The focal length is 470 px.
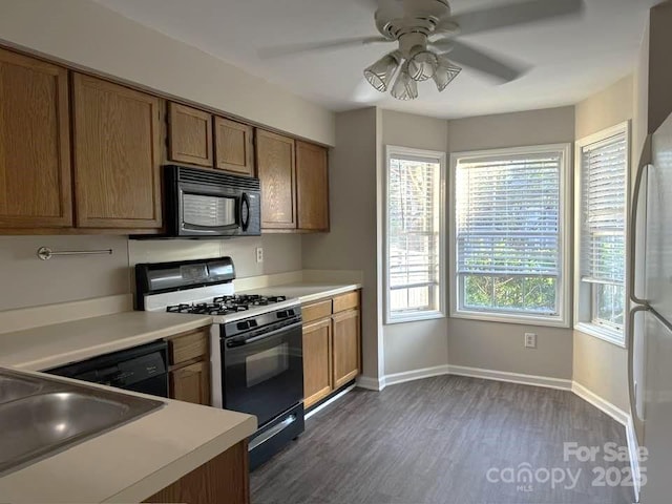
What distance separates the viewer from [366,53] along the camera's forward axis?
2.71 meters

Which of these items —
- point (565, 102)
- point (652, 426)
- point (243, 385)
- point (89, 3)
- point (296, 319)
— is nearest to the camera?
point (652, 426)

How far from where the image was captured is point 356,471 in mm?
2627

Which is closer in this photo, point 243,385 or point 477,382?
point 243,385

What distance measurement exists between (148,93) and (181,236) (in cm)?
76

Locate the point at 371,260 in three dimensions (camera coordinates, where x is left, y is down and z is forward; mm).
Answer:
(-296, 75, 3961)

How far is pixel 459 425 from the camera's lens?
3.23 metres

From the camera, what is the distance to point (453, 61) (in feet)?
9.33

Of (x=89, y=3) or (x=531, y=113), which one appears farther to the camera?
(x=531, y=113)

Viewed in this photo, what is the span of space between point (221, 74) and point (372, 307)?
2.16 metres

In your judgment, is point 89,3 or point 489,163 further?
point 489,163

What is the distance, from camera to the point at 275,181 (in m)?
3.47

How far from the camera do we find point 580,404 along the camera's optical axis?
359 cm

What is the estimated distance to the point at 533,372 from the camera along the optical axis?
4.07 metres

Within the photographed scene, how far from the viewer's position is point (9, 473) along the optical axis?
0.85 m

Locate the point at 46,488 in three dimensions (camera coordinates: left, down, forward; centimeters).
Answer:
(49, 40, 80)

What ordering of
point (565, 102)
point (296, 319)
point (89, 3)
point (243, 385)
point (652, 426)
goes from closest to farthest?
point (652, 426)
point (89, 3)
point (243, 385)
point (296, 319)
point (565, 102)

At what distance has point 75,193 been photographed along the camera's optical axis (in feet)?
6.86

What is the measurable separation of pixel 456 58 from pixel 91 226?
219 centimetres

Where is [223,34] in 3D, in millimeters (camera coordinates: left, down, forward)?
(584, -1127, 2438)

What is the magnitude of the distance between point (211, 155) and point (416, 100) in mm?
1731

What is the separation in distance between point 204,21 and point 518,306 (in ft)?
11.0

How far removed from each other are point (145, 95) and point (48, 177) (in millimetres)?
703
